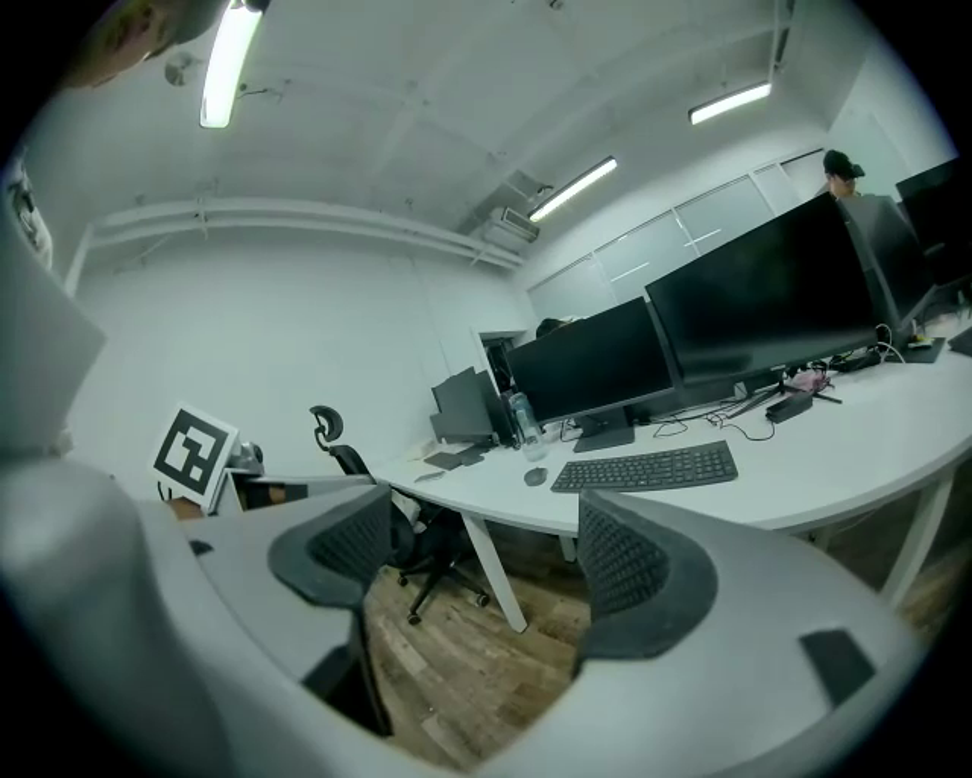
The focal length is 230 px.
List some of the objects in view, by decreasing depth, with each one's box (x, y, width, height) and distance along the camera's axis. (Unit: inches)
black computer monitor: [430, 368, 64, 74], 47.7 in
black office chair: [311, 406, 180, 220], 37.8 in
clear plastic bottle: [510, 392, 37, 70], 32.1 in
black computer monitor: [507, 299, 166, 152], 29.7 in
black computer mouse: [524, 468, 24, 18], 25.0 in
black keyboard: [551, 441, 187, 51], 23.2 in

